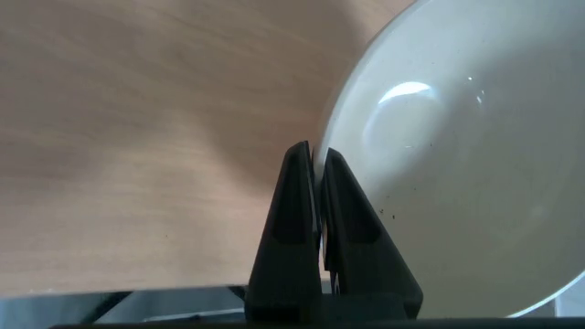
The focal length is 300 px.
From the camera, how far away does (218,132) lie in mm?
155

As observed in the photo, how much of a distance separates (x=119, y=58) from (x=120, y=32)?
1.2 centimetres

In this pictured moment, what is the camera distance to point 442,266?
148 millimetres

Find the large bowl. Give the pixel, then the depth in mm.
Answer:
(457,164), 160 mm

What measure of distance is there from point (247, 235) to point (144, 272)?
5.2 centimetres

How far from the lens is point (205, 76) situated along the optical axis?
152mm

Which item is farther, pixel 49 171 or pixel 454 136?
pixel 454 136

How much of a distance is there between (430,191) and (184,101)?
136 mm

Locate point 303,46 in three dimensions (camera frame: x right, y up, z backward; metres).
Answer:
(0.007, 0.075, -0.185)

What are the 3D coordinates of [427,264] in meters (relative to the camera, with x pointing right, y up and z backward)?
(0.068, -0.050, -0.148)

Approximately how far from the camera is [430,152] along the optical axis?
157mm

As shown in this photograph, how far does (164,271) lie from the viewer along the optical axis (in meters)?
0.137

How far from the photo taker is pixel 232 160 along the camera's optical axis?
158mm

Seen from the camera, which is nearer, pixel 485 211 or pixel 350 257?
pixel 350 257

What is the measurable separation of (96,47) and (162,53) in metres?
0.027

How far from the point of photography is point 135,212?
0.433 ft

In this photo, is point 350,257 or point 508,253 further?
point 508,253

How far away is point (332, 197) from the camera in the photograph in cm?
8.7
